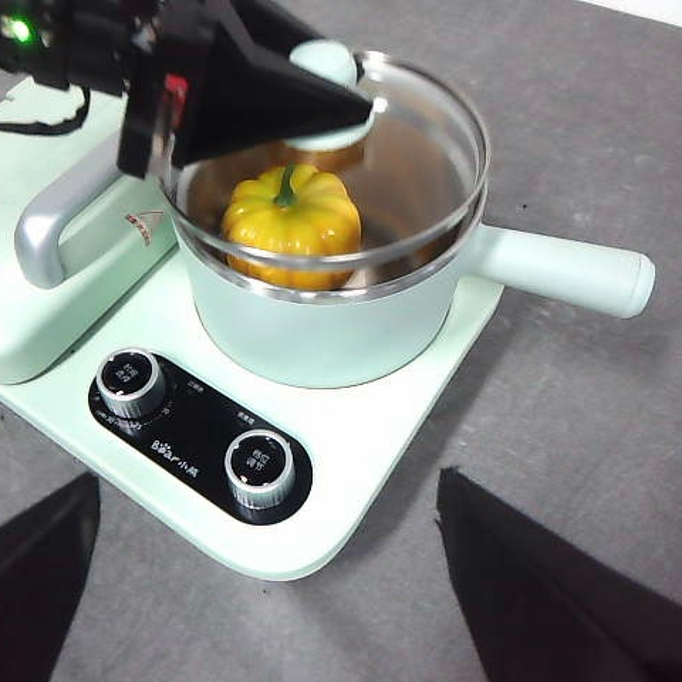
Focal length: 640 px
1. Suppose a coordinate system puts the lid at (425,128) at a higher x than the yellow-orange pumpkin at (293,222). Toward which image side, right or left, does x increase?
right
2. For the lid at (425,128) to stay on its side of the gripper but get farther away, must it move right or left in the camera's view?
right
